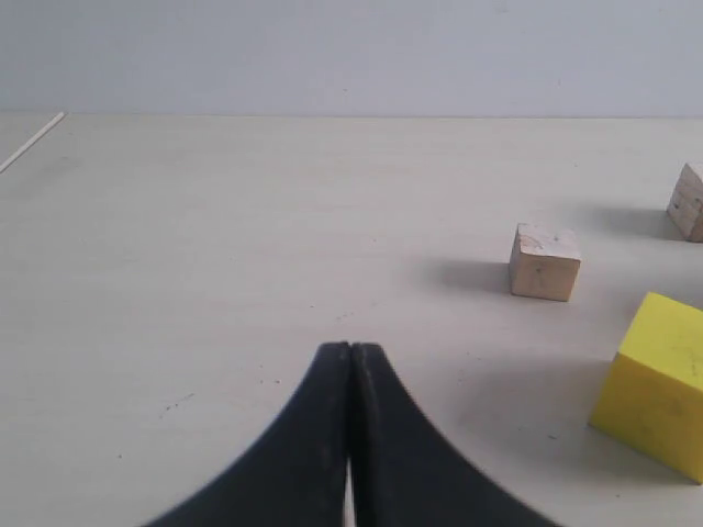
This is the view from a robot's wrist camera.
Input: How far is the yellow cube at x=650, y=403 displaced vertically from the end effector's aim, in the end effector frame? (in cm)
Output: 10.3 down
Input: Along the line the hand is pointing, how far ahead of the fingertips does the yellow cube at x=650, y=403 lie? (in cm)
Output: 12.9
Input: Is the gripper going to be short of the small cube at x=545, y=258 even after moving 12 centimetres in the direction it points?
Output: yes
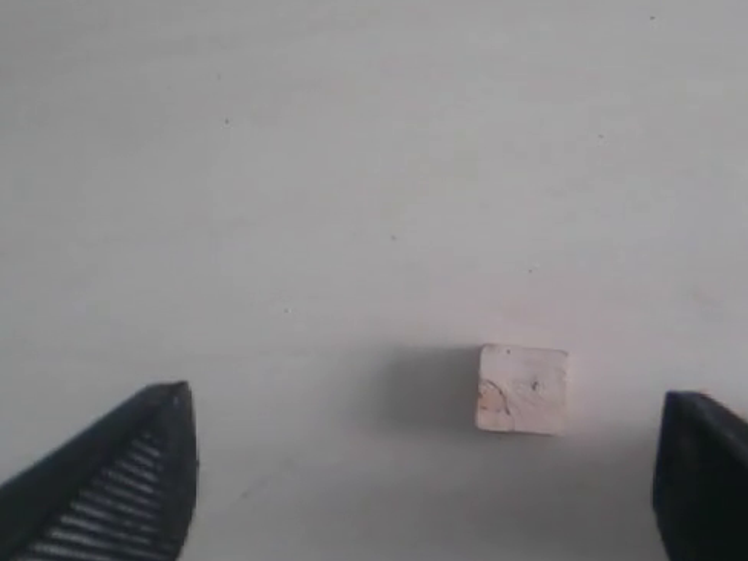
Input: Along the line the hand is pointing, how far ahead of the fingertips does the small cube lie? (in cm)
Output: 19.7
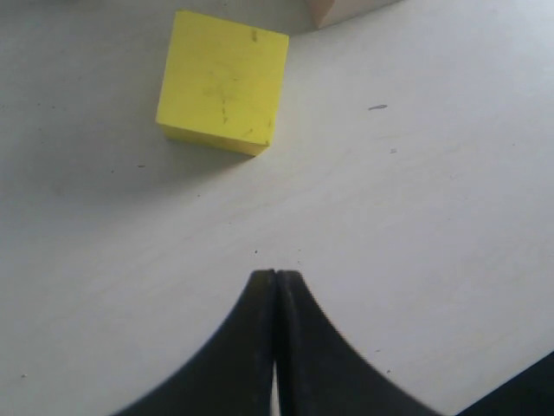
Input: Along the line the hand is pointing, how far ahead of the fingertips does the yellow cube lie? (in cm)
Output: 13.3
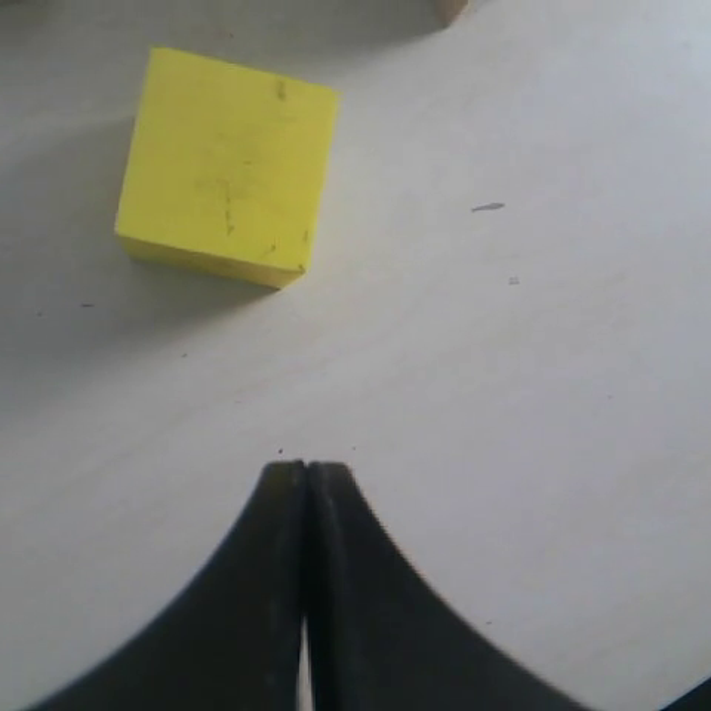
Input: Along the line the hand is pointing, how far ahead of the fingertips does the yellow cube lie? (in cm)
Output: 13.3
